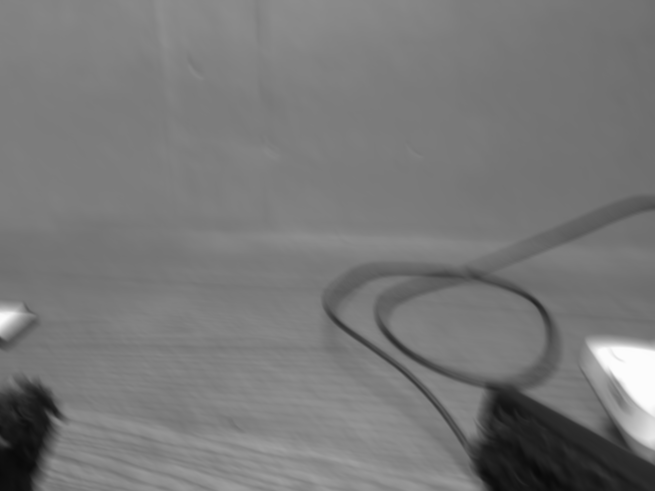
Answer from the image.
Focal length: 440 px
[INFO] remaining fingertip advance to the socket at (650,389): 14 cm
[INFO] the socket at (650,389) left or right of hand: Right
